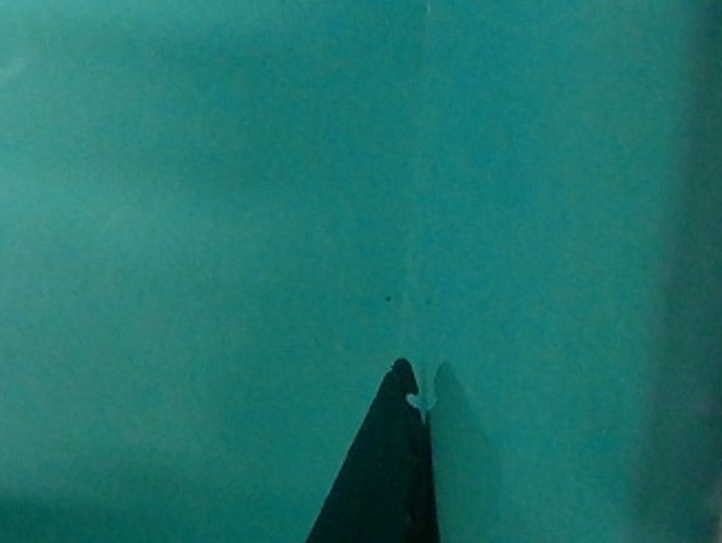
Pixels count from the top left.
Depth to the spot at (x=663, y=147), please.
0.072m.

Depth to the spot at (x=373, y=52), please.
0.130m.

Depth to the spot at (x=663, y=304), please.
0.072m.

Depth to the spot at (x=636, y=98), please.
0.068m.

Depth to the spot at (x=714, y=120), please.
0.090m.

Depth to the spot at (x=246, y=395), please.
0.143m.

